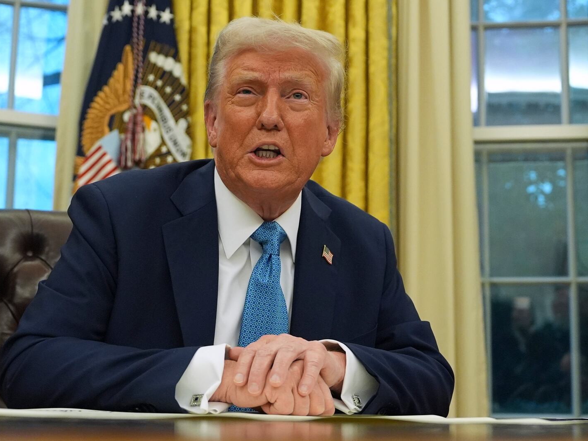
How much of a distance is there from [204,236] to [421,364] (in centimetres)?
53

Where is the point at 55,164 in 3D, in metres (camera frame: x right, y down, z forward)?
(-1.06, -0.25, 3.40)

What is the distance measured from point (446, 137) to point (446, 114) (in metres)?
0.11

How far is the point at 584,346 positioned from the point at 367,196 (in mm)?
1252

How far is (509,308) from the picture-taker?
144 inches

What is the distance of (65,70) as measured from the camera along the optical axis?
3443 mm

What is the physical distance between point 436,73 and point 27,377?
254 cm

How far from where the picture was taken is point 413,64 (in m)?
3.45

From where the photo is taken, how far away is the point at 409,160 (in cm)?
342

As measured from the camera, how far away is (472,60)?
382 centimetres

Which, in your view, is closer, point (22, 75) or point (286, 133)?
point (286, 133)

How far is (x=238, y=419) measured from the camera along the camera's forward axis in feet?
3.19

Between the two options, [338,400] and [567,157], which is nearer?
[338,400]

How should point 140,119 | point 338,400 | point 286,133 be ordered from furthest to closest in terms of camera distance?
1. point 140,119
2. point 286,133
3. point 338,400

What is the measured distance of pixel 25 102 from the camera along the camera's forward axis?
3.62 meters

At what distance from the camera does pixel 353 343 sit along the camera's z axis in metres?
1.71

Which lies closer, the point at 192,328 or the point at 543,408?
the point at 192,328

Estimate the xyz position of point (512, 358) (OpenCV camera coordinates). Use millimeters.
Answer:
(1036, 655, 3644)

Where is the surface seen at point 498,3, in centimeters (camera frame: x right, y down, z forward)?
(102, -108, 383)

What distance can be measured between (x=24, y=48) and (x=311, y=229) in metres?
2.44

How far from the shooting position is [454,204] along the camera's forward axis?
11.3 ft

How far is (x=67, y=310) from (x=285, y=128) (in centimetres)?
61

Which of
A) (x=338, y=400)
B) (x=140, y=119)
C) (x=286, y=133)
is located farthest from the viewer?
(x=140, y=119)
